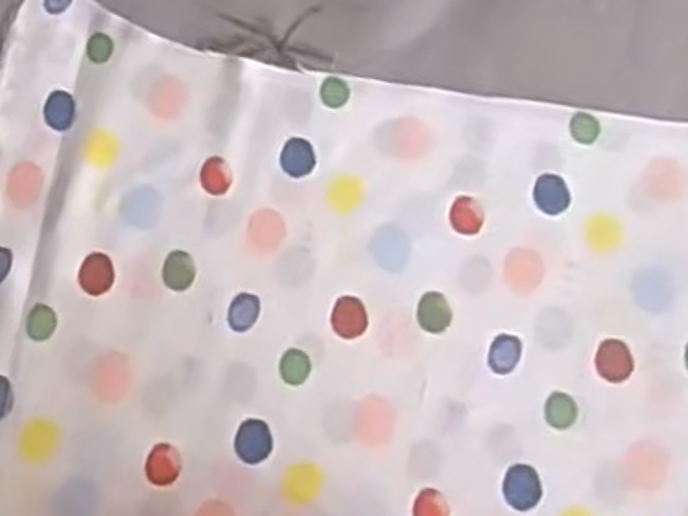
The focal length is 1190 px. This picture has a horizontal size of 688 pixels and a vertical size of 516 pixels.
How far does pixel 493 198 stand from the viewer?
579 millimetres

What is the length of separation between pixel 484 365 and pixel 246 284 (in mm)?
114

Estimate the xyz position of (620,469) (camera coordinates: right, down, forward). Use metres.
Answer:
(0.120, 0.093, 0.556)

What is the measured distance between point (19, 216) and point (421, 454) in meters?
0.22

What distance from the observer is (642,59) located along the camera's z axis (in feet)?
1.97

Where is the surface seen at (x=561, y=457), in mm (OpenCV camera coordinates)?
(95, 88, 554)

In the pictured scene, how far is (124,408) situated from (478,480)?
16.1cm

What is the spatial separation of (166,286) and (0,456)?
108 mm

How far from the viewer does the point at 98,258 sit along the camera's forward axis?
55.3cm

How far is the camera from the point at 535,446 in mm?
555

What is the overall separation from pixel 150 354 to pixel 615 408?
8.31 inches

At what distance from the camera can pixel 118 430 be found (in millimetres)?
534

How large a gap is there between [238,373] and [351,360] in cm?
5.2

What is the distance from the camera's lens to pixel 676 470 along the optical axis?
1.829ft

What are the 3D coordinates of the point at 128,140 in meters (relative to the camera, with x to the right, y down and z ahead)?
(-0.104, -0.057, 0.566)

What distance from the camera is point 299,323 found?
1.816ft

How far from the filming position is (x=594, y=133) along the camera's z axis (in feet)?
1.93

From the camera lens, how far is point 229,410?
0.54m
